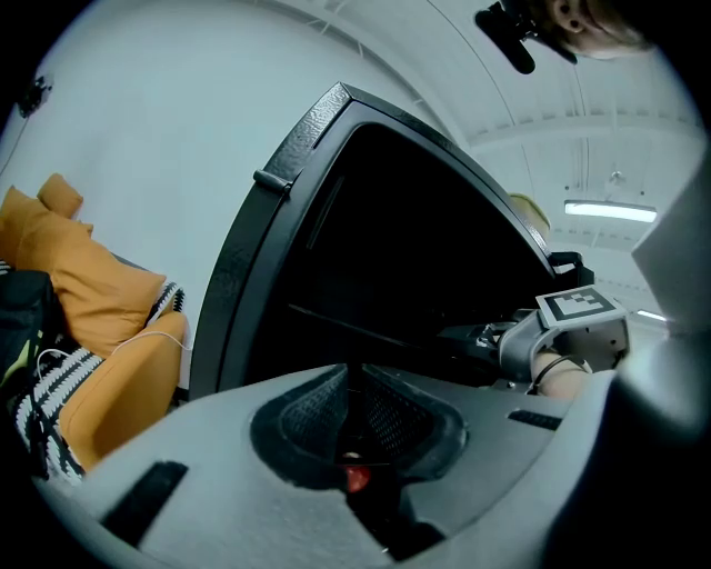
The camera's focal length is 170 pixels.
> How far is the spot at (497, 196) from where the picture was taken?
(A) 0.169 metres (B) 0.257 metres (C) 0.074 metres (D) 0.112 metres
(D) 0.112 metres
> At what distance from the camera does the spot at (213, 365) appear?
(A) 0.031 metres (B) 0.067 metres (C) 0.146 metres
(B) 0.067 metres
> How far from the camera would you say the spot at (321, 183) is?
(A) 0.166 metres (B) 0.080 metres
(B) 0.080 metres
